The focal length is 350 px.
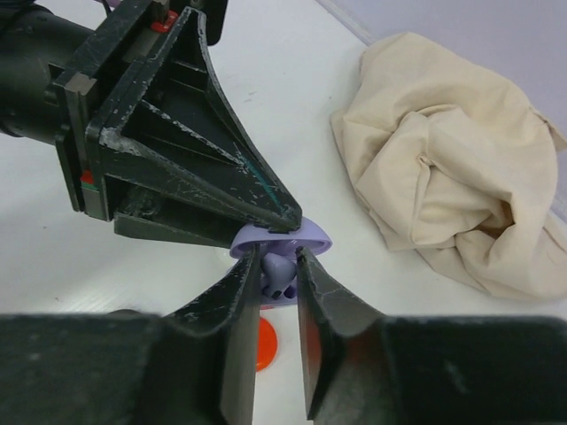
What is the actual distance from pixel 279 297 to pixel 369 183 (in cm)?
24.1

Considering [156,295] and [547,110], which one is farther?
[547,110]

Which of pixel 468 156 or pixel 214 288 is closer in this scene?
pixel 214 288

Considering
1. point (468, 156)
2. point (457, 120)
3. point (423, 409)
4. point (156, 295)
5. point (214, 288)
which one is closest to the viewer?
point (423, 409)

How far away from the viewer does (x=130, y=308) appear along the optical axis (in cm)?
30.2

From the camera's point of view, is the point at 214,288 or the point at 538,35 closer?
the point at 214,288

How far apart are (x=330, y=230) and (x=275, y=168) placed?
0.097 m

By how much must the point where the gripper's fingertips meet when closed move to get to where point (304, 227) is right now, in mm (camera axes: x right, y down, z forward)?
(11, -11, 4)

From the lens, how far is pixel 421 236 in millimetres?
337

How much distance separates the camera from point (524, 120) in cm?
39.4

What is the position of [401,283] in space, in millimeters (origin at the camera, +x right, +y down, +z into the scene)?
(133, 79, 387)

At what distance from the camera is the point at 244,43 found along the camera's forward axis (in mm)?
487

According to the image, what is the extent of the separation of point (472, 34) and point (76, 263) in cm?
53.3

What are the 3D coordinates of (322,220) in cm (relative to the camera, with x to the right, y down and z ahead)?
(4.5, 0.7, 39.5)

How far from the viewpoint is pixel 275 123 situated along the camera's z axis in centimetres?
43.9

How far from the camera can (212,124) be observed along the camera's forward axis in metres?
0.154

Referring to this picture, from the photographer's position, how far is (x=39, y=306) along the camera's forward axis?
284 millimetres

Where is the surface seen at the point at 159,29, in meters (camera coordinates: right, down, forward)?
(-0.059, -0.087, 0.163)

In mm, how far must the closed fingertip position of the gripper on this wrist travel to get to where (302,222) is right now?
17

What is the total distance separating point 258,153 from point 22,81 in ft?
0.314

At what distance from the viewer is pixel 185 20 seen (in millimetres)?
162

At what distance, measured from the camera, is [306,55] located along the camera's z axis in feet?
1.675

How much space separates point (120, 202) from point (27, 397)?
0.443 ft

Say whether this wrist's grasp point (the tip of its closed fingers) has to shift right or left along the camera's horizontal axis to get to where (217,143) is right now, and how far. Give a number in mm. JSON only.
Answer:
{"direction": "left", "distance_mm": 27}

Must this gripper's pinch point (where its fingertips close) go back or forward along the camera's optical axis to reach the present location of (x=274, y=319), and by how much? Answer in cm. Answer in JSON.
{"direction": "forward", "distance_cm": 18.2}

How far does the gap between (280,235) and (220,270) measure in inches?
8.07

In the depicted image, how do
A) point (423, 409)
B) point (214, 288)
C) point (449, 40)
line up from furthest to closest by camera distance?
point (449, 40) > point (214, 288) > point (423, 409)
